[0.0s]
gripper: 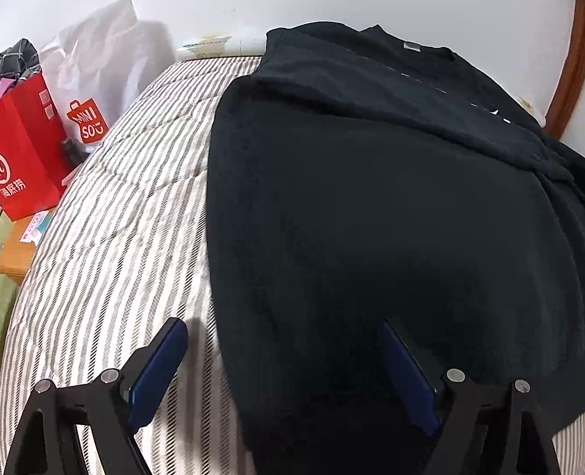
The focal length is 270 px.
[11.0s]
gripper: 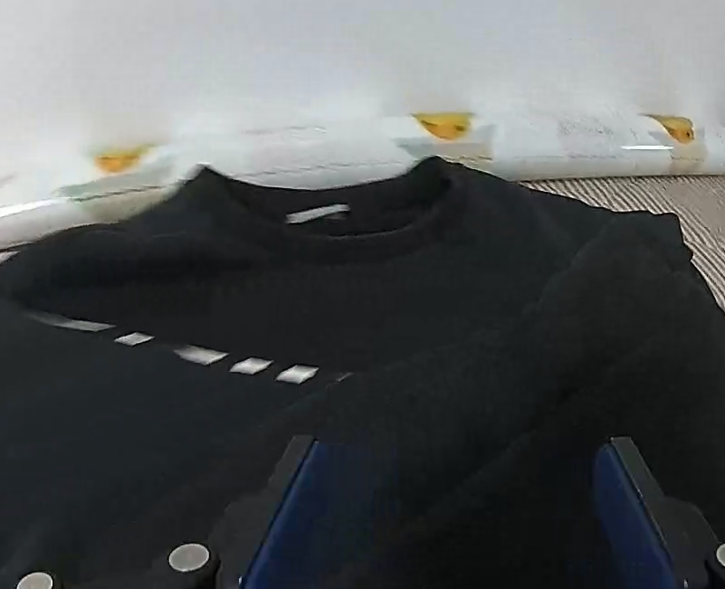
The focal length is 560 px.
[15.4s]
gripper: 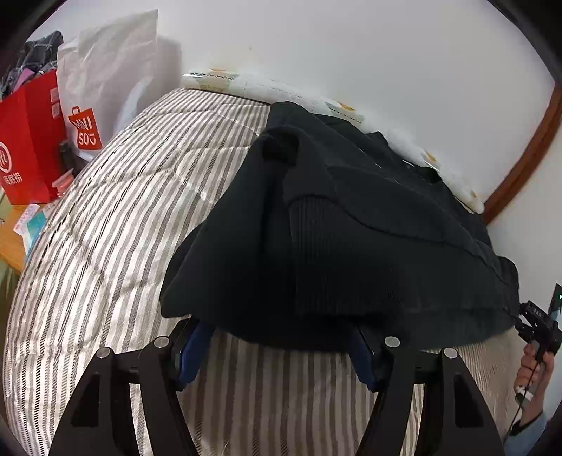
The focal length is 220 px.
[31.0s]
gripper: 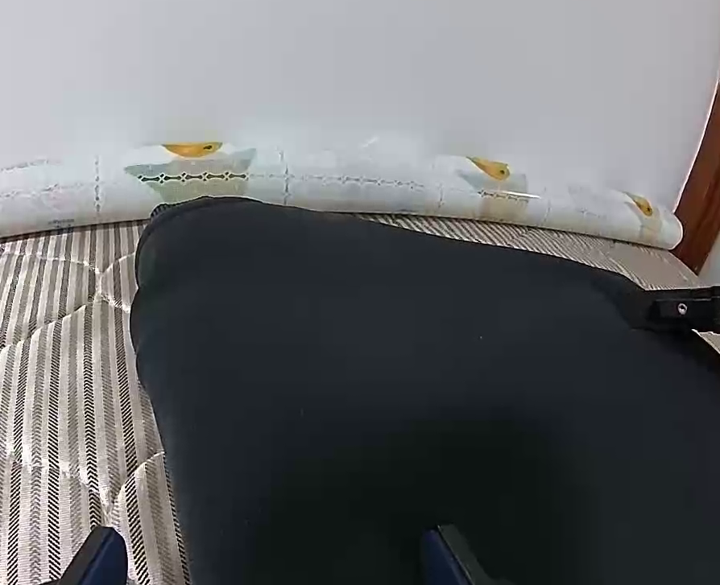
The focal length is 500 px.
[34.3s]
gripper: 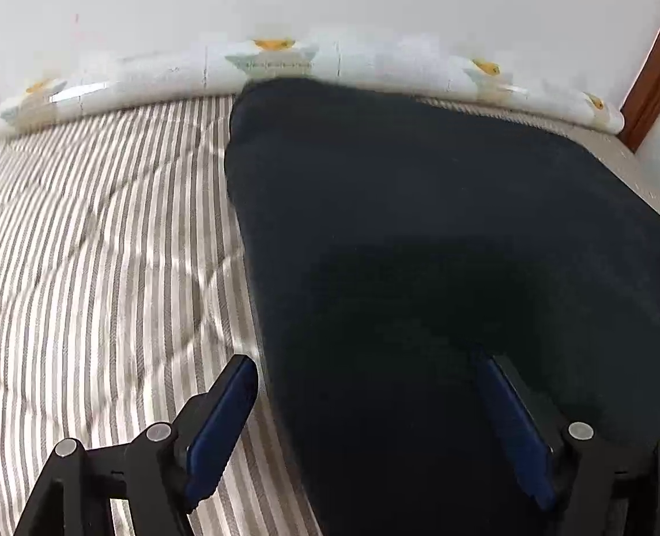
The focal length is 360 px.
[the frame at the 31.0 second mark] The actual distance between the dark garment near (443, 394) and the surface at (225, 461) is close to 7.8 centimeters.
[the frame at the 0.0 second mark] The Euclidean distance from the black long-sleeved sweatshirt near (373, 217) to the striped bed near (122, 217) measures 16.1 centimeters.
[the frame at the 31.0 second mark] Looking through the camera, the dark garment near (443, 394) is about 16.8 centimeters away.
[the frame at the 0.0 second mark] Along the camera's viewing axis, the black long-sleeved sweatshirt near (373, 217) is 15.5 centimeters out.
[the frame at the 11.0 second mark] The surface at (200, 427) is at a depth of 24.7 centimeters.
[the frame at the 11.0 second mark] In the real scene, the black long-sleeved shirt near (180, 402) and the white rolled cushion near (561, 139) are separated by 33.6 centimeters, point to point.
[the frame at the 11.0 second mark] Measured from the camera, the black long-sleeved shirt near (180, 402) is 25.8 centimeters away.
